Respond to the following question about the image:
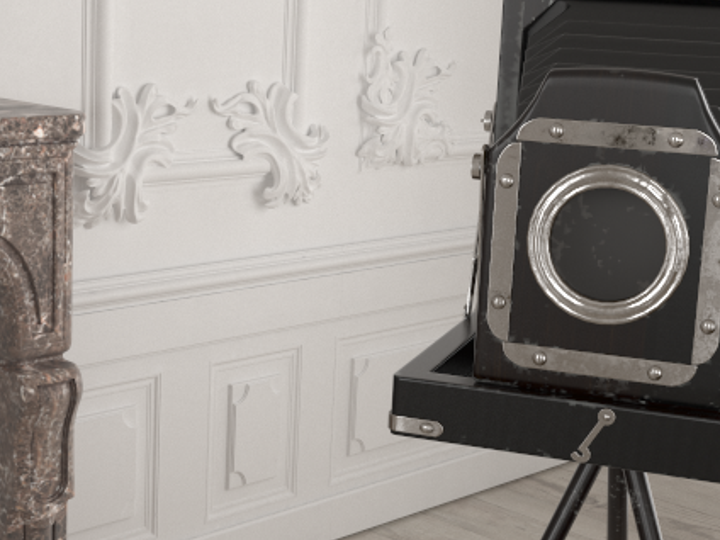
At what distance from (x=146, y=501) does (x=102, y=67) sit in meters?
1.04

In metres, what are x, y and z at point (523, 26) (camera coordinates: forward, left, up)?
(2.23, -0.24, 0.36)

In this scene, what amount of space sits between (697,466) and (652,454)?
0.17ft

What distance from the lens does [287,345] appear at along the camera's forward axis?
3798mm

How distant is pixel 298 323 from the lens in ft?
12.4

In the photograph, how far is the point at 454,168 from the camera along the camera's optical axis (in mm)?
4173

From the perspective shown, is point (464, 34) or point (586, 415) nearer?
point (586, 415)

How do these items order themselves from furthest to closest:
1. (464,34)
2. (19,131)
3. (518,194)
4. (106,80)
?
(464,34) > (106,80) > (19,131) > (518,194)

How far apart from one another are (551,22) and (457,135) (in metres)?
1.91

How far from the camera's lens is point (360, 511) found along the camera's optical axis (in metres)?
4.10

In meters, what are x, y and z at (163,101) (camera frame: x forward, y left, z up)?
(3.37, 0.44, 0.38)

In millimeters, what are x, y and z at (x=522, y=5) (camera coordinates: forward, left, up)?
(2223, -239, 390)

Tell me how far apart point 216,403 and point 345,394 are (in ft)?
1.52

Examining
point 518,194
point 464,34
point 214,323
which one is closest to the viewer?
point 518,194

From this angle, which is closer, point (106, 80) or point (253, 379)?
point (106, 80)

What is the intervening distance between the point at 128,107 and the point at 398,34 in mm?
896

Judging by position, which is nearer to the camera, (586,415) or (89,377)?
(586,415)

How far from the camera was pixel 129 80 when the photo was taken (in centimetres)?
331

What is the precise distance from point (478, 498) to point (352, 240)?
3.24 ft

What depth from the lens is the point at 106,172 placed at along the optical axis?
324 cm

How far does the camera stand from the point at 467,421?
1.87 meters

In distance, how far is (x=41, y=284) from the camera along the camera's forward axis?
105 inches

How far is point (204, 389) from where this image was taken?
3614 millimetres
